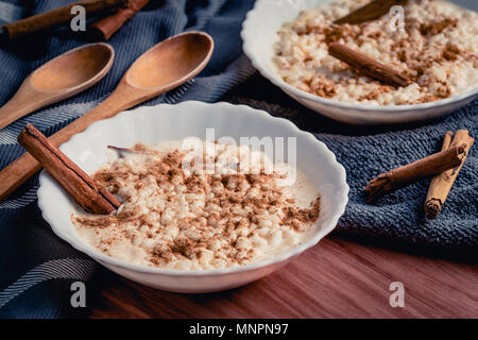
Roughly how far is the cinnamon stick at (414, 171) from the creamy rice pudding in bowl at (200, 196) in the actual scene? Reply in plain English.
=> ~12.2 centimeters
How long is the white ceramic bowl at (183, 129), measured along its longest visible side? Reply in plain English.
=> Looks like 17.1 centimeters.
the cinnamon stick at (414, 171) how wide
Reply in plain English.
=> I'd put it at 1.0 centimeters.
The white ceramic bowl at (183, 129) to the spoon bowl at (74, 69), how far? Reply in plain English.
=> They're about 11.6 centimeters apart.
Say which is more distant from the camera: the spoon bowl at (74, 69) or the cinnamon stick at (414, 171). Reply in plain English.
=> The spoon bowl is the more distant one.
